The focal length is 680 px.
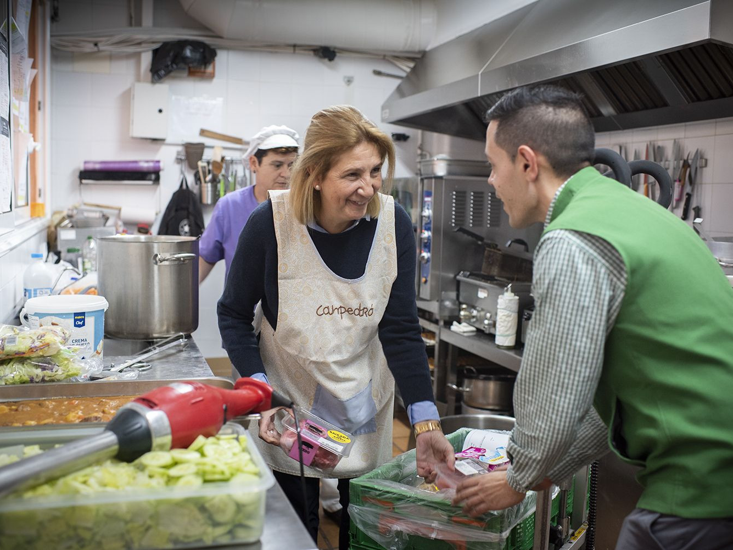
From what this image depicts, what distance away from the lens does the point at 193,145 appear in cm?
536

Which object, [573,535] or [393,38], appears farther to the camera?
[393,38]

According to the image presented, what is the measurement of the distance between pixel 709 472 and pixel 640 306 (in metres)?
0.32

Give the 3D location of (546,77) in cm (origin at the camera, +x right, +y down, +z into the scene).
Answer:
(89, -98, 339)

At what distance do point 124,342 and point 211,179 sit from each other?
10.6 feet

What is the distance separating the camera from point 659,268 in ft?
4.05

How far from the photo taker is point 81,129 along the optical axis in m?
5.20

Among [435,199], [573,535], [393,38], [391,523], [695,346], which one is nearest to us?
[695,346]

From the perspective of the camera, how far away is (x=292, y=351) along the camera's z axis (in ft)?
6.31

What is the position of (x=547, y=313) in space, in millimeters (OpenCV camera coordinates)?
(336, 71, 1270)

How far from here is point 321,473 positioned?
1.92 meters

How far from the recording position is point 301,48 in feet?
18.2

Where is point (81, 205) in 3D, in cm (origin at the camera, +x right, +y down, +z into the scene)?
(-219, -54, 521)

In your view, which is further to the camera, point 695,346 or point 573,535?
point 573,535

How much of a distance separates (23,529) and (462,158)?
514 cm

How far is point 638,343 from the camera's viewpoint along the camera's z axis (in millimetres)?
1254

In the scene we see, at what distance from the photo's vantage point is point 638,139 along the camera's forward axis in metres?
4.01

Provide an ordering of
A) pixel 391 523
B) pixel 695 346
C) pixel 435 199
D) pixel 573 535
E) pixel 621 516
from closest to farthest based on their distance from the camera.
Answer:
1. pixel 695 346
2. pixel 391 523
3. pixel 573 535
4. pixel 621 516
5. pixel 435 199

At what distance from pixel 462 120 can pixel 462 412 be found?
2124mm

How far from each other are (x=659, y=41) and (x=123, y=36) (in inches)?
152

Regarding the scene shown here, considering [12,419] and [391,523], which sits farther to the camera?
[391,523]

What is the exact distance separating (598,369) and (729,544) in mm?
420

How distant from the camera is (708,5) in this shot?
2469 mm
